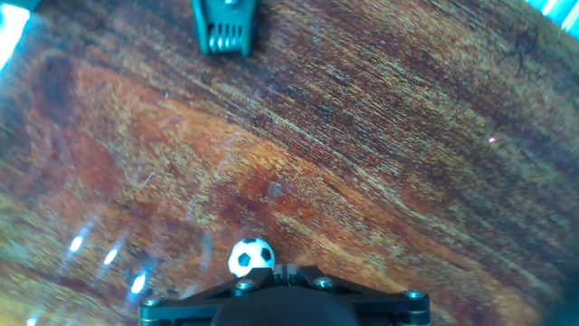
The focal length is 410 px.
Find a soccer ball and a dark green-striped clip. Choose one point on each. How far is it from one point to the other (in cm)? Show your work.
Soccer ball: at (251, 253), depth ≈ 30.4 cm
Dark green-striped clip: at (226, 17), depth ≈ 28.9 cm
Difference across the image ≈ 17.0 cm
Depth difference = 30.4 − 28.9 = 1.5 cm
Total distance = √(difference across the image² + depth difference²) = √(17.0² + 1.5²) = 17.1 cm
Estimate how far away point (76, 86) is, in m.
0.306
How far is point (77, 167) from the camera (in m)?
0.317
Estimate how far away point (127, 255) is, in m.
0.331
